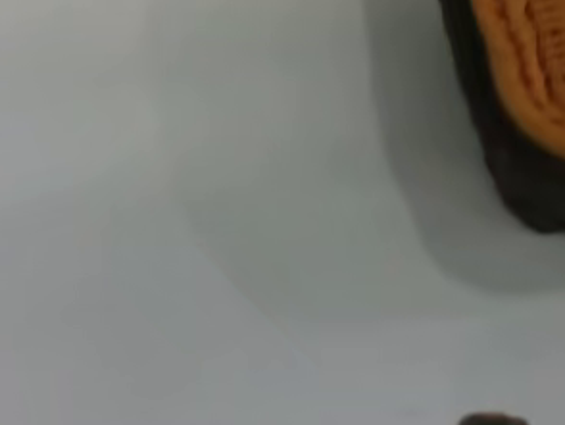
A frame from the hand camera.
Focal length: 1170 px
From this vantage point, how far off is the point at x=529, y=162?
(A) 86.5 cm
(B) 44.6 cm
(B) 44.6 cm
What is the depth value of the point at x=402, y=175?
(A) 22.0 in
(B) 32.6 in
(A) 22.0 in
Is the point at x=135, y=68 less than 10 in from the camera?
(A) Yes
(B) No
(B) No
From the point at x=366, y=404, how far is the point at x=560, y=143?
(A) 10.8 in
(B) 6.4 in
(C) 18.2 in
(B) 6.4 in
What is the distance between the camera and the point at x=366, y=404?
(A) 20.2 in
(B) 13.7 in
(A) 20.2 in
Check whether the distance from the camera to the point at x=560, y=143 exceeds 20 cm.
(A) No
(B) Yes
(B) Yes
